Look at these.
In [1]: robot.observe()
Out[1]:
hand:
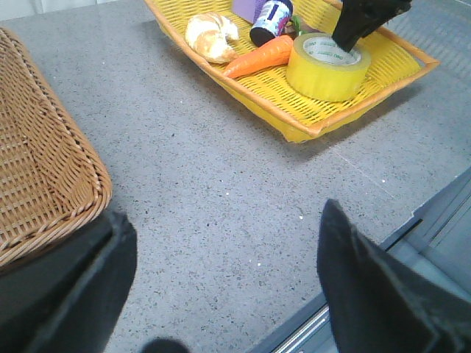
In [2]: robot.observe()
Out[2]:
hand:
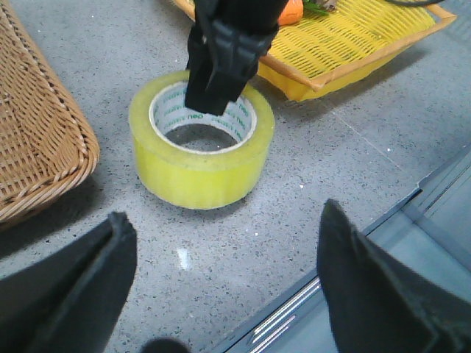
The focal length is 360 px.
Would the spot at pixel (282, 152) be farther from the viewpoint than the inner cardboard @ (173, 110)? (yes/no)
yes
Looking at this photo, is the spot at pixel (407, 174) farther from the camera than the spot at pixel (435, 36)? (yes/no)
no
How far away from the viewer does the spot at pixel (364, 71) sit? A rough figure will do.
408 mm, roughly.
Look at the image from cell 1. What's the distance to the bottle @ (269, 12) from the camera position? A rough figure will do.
I'd say 569 mm.
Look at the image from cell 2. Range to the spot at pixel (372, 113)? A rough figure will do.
Roughly 433 mm from the viewpoint.
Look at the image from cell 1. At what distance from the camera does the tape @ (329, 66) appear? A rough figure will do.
Roughly 471 mm from the viewpoint.
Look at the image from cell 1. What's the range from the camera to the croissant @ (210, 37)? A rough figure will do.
Somewhere near 515 mm.
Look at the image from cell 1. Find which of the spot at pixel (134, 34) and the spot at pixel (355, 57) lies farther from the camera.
The spot at pixel (134, 34).
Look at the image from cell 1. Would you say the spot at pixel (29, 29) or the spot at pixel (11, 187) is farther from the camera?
The spot at pixel (29, 29) is further.
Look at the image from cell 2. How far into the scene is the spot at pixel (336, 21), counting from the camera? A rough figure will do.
Depth: 545 mm.
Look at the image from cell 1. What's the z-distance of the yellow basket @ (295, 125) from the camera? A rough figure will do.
Maybe 386 mm.
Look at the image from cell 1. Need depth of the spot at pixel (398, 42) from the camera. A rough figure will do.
I'd estimate 538 mm.
